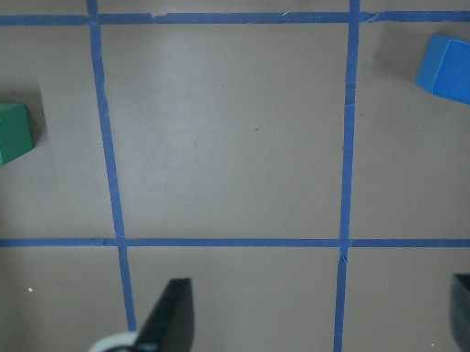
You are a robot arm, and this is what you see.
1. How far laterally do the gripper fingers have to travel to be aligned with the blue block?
132 millimetres to the right
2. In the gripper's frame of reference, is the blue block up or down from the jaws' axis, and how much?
89 millimetres up
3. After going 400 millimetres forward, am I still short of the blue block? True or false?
false
